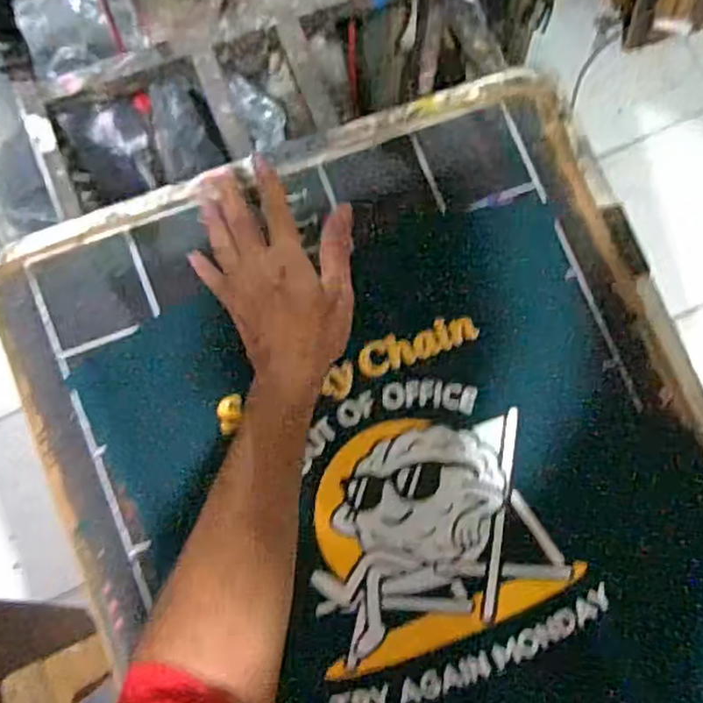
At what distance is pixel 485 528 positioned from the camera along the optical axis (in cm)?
60.7

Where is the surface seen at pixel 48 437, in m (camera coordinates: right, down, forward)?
(-0.287, 0.089, 0.641)

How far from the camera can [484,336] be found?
0.68 meters

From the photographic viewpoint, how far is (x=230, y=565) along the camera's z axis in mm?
389

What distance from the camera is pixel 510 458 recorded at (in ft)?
2.07

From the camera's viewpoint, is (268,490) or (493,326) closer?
(268,490)

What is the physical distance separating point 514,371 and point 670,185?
3.642ft

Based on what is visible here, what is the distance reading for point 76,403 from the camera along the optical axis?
2.146 ft

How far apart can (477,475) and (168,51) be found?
57.6 centimetres

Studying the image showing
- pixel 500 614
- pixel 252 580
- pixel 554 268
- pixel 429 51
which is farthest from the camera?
pixel 429 51

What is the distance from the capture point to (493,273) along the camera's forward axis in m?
0.70

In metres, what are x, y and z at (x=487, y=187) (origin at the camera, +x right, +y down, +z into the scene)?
(0.141, -0.155, 0.737)

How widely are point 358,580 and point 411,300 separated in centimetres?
28.0

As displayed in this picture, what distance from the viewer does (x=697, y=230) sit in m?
1.55

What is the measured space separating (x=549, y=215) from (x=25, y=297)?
0.52 metres

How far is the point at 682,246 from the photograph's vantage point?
5.127 ft

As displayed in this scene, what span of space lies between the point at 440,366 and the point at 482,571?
203mm

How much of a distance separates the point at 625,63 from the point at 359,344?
135.4 cm

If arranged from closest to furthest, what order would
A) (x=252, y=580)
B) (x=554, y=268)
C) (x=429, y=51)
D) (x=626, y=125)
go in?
(x=252, y=580) < (x=554, y=268) < (x=429, y=51) < (x=626, y=125)

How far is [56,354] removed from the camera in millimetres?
661

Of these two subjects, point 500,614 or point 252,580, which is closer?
point 252,580

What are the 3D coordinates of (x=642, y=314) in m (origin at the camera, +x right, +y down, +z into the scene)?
(0.290, -0.028, 0.682)
